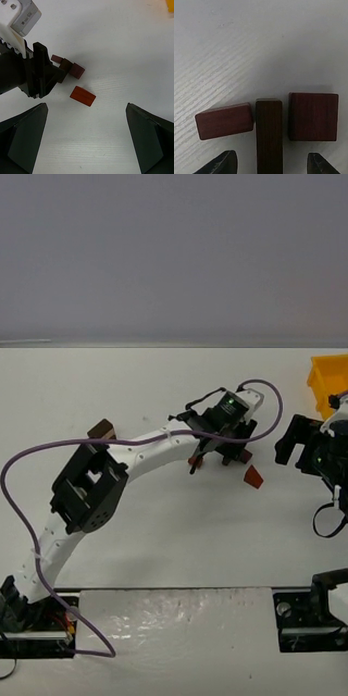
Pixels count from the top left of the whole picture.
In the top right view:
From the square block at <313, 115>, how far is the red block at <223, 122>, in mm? 54
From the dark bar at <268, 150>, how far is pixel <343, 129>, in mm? 60
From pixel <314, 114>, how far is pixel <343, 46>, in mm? 50
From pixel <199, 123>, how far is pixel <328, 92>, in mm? 85
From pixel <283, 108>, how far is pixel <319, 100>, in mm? 25
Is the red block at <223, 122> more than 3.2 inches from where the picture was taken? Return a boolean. true
